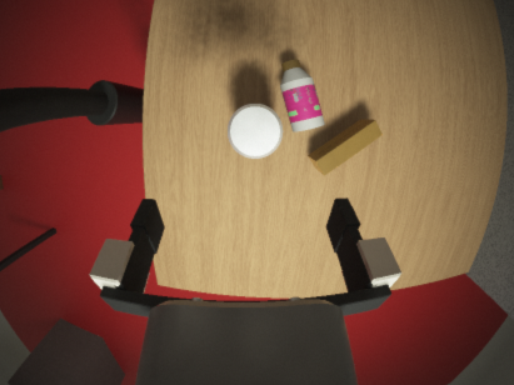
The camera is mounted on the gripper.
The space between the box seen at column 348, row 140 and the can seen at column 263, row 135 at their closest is 7 cm.
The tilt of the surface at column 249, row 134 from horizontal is 0°.
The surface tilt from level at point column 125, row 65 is 0°.
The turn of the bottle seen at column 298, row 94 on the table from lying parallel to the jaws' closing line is 74°.
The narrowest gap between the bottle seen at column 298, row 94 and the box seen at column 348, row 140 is 3 cm.
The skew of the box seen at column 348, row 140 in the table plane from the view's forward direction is 55°.
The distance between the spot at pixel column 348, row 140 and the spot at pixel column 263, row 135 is 15 cm.
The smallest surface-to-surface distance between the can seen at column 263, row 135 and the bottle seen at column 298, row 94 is 2 cm.
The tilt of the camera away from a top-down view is 18°.
